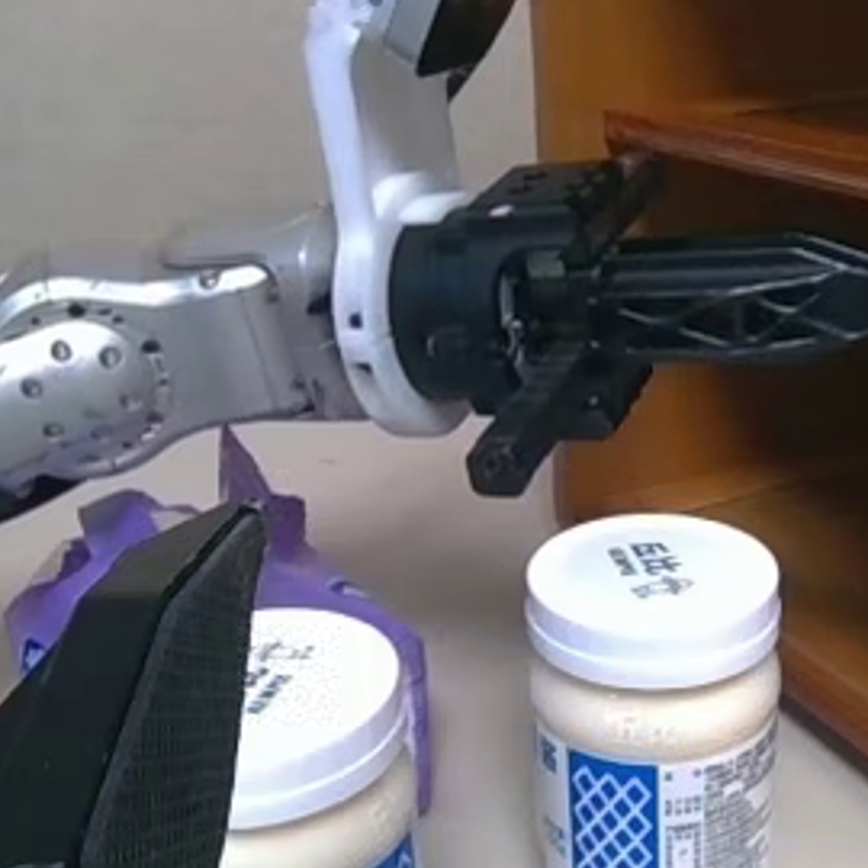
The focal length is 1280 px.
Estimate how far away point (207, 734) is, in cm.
9.2
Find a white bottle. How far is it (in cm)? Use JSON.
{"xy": [651, 612], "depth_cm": 26.8}
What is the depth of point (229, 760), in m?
0.098
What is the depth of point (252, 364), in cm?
31.5
